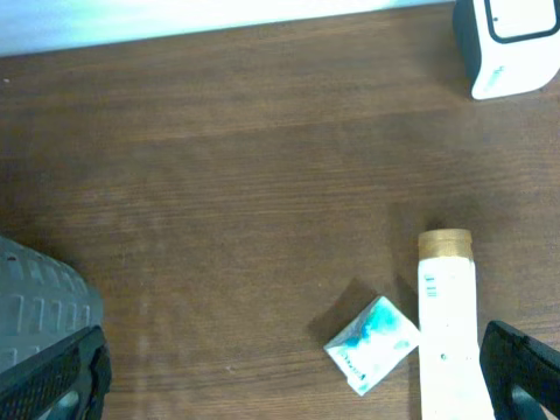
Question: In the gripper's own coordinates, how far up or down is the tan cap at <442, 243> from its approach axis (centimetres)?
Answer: Shift 11.0 centimetres down.

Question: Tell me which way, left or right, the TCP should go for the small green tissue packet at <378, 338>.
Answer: Pretty sure it's right.

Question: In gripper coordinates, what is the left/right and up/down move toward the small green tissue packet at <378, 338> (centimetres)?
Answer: It's 7.2 centimetres right and 17.6 centimetres down.

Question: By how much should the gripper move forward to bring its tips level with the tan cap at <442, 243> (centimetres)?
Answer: Close to 23.3 centimetres.

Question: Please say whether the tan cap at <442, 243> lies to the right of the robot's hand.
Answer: yes

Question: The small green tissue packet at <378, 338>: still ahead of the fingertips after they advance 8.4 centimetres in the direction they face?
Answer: yes

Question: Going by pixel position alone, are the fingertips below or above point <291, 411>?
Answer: The fingertips appear above point <291, 411> in the picture.

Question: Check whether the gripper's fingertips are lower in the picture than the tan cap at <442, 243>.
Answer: Yes.

